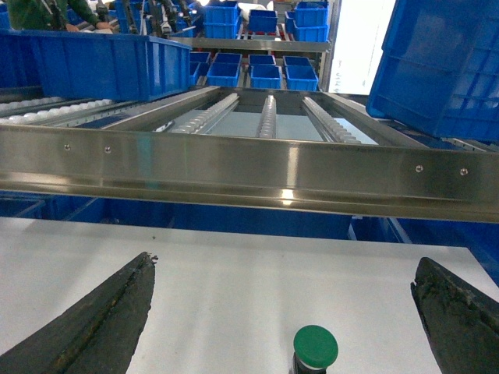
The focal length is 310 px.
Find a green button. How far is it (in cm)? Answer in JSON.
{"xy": [316, 347], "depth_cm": 26.6}
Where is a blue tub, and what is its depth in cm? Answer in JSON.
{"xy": [444, 63], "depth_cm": 46.7}
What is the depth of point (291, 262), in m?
0.460
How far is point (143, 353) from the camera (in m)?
0.332
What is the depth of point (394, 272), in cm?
45.0
